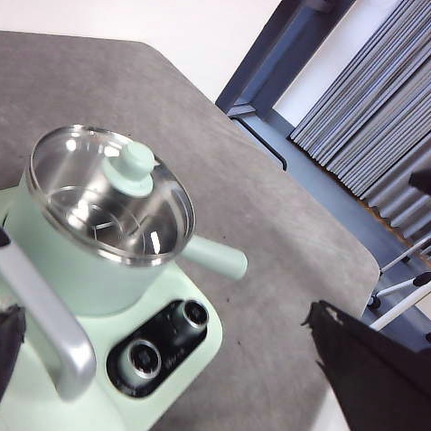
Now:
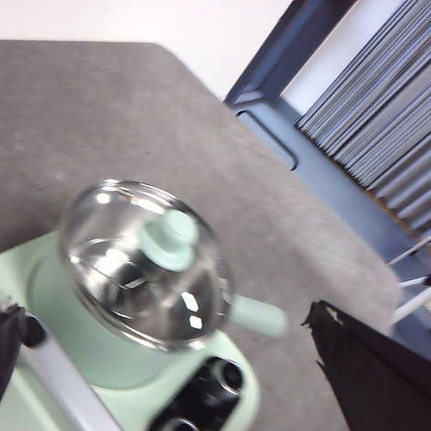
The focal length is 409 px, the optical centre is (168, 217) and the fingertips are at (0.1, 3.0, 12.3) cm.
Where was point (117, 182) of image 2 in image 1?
[83, 127]
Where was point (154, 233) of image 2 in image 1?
[116, 163]
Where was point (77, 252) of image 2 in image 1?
[49, 194]
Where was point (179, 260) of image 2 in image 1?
[140, 188]
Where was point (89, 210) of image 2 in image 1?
[59, 156]
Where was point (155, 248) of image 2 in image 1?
[118, 176]
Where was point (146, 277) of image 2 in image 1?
[114, 219]
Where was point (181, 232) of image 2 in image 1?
[140, 158]
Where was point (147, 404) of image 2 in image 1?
[114, 330]
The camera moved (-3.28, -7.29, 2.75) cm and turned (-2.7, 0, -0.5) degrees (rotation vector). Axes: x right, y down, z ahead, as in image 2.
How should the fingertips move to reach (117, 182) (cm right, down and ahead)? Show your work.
Same point in image 1: (83, 127)
Lens distortion: small
With the camera's turn undone = (83, 127) rotated by (2.7, 0, 0.5) degrees = (83, 106)
Parallax in y = 106 - 182 = -76 px
Pixels from centre = 106 - 217 = -111 px
Depth = (focal length * move down - pixels from centre * move ahead) / parallax = (409 * (-7.29) - (-111) * 2.75) / (-76) = (-2981.61 - (-305.25)) / (-76) = -2676.36 / (-76) = 35.2 cm
Right of the camera = (x - centre x) * depth / focal length = (117 - 168) * 35.2 / 409 = -4.4 cm
Down from the camera = (y - centre y) * depth / focal length = (182 - 217) * 35.2 / 409 = -3.0 cm
From the fingertips = (right, down, depth) - fingertips = (-4.4, -3.0, 35.2) - (0.1, 3.0, 12.3) = (-4.5, -6.0, 22.9) cm
Between the fingers? no
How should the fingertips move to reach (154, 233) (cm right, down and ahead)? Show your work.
Same point in image 1: (116, 163)
Lens distortion: small
With the camera's turn undone = (116, 163) rotated by (2.7, 0, 0.5) degrees = (116, 143)
Parallax in y = 143 - 233 = -90 px
Pixels from centre = 143 - 217 = -74 px
Depth = (focal length * move down - pixels from centre * move ahead) / parallax = (409 * (-7.29) - (-74) * 2.75) / (-90) = (-2981.61 - (-203.5)) / (-90) = -2778.11 / (-90) = 30.9 cm
Right of the camera = (x - centre x) * depth / focal length = (154 - 168) * 30.9 / 409 = -1.1 cm
Down from the camera = (y - centre y) * depth / focal length = (233 - 217) * 30.9 / 409 = 1.2 cm
From the fingertips = (right, down, depth) - fingertips = (-1.1, 1.2, 30.9) - (0.1, 3.0, 12.3) = (-1.2, -1.8, 18.6) cm
Between the fingers? no
